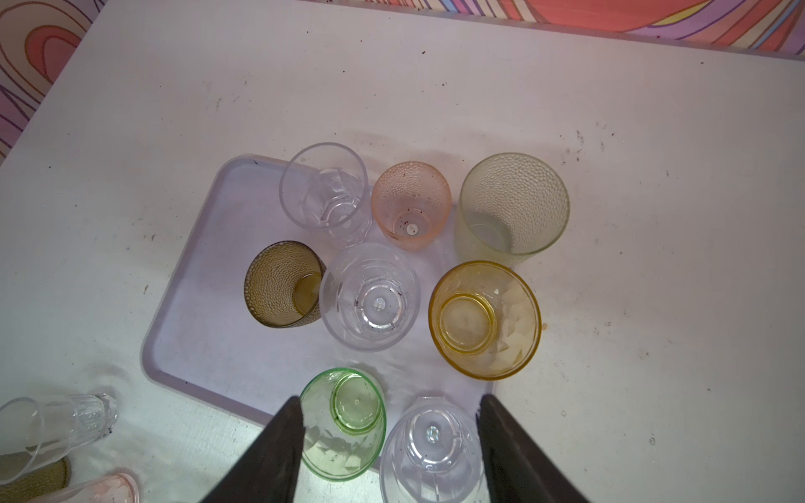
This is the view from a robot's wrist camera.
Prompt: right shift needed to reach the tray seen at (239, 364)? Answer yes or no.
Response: no

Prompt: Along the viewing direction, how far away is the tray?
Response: 31.2cm

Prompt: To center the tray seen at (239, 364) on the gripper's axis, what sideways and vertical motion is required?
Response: 16.0cm left, then 15.8cm down

